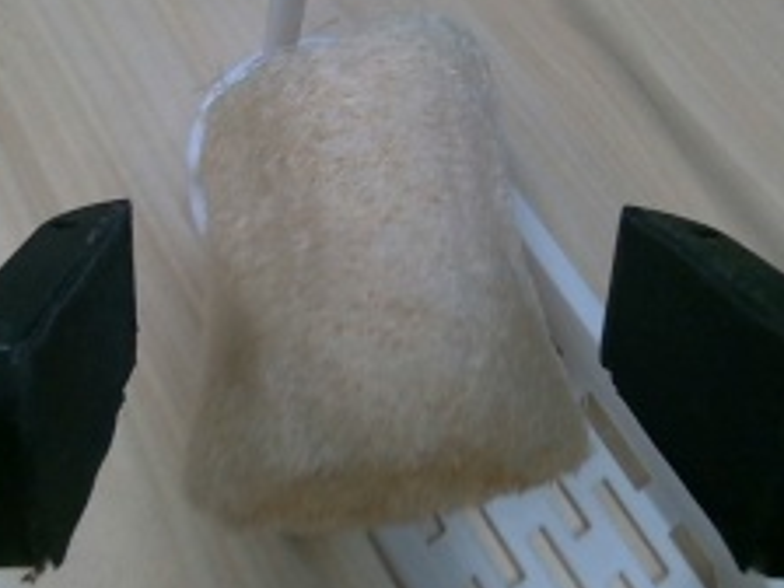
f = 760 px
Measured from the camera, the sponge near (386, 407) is 107 mm away.
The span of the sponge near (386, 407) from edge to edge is 52 mm.
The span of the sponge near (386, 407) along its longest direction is 75 mm.
